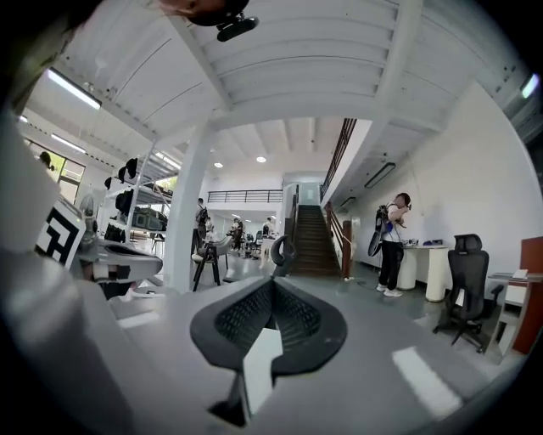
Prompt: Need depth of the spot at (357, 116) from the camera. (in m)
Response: ~1.20 metres

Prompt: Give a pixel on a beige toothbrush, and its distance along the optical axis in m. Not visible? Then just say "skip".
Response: skip

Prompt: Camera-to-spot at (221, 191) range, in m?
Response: ~5.09 metres

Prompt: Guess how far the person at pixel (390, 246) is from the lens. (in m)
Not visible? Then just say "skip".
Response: ~1.46 metres

